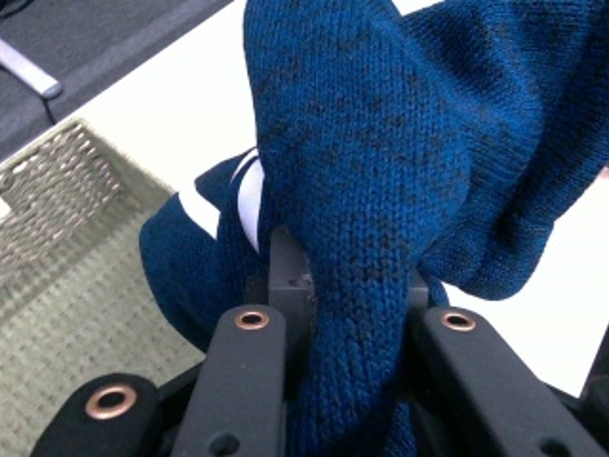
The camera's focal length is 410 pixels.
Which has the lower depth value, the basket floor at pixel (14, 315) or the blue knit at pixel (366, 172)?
the blue knit
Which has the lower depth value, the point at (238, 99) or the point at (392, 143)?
the point at (392, 143)
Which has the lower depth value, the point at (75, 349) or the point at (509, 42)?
the point at (509, 42)
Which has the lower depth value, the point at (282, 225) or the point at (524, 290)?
the point at (282, 225)
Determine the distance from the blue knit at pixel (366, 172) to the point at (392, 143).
0.8 centimeters
